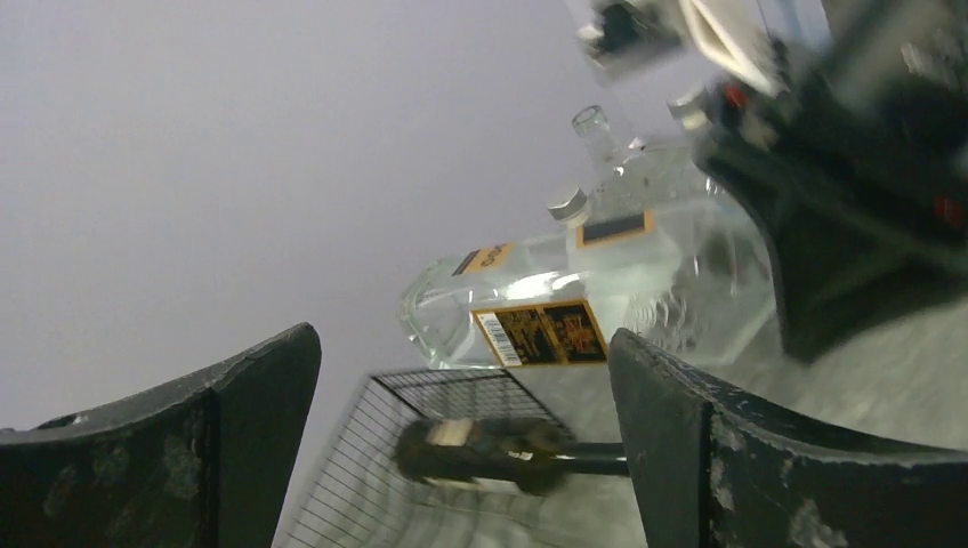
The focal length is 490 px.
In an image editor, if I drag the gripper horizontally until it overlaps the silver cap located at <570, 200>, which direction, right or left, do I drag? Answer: right
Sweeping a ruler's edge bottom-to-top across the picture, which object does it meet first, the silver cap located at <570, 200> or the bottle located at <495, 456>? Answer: the bottle
